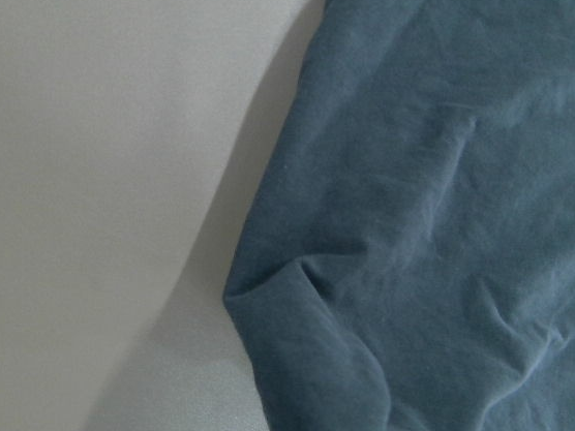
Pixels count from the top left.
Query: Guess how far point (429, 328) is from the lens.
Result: About 9.1 in.
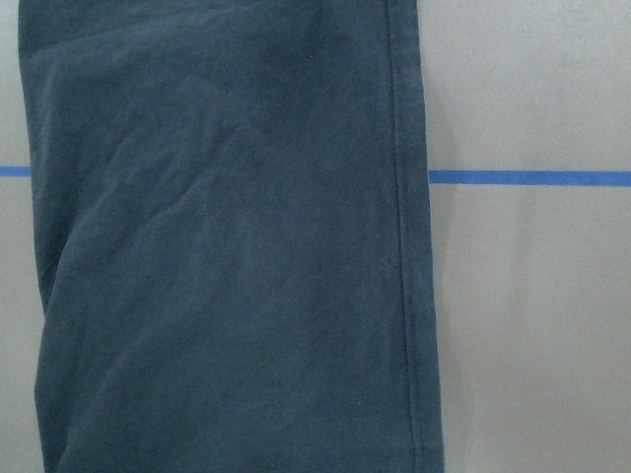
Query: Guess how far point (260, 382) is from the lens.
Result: About 14.2 in.
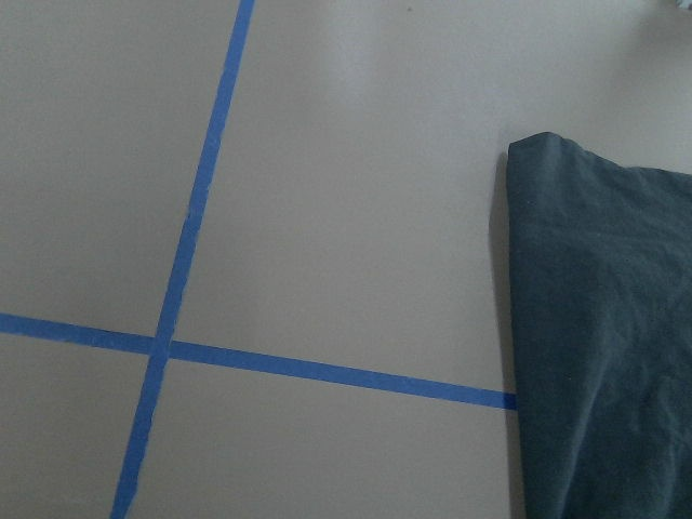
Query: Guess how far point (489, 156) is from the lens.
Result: About 14.4 in.
